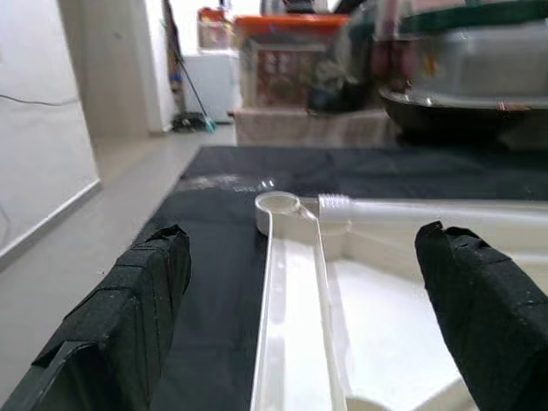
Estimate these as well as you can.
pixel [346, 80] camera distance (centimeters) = 105.1
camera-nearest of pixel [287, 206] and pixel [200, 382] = pixel [200, 382]
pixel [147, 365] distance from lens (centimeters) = 7.6
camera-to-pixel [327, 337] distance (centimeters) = 24.1
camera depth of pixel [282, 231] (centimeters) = 35.9
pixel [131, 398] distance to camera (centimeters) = 6.9
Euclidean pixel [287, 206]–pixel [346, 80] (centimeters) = 77.8
